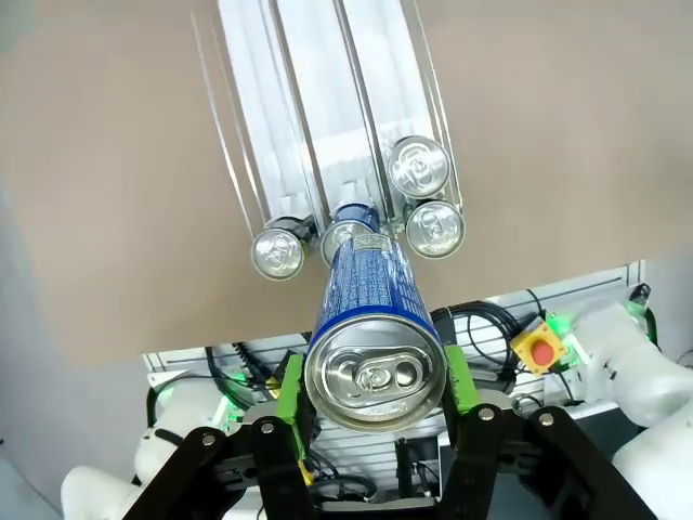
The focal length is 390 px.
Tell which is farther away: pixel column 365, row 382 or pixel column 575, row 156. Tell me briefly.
Pixel column 575, row 156, by depth.

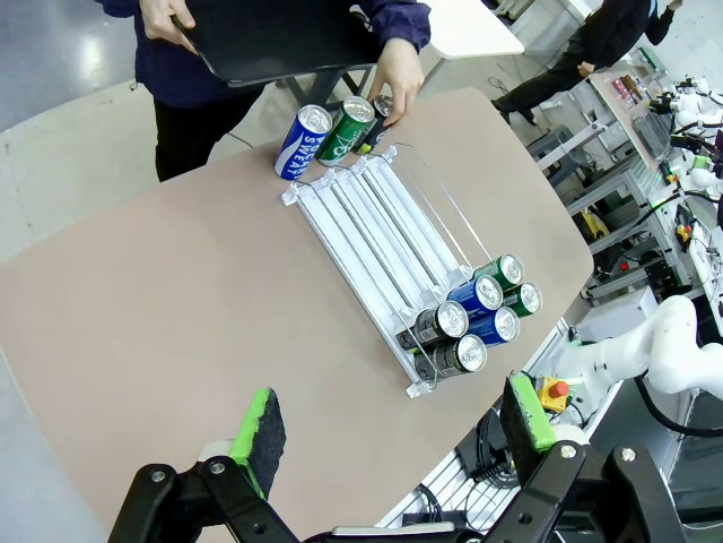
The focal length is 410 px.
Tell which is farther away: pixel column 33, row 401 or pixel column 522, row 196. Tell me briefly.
Pixel column 522, row 196, by depth.

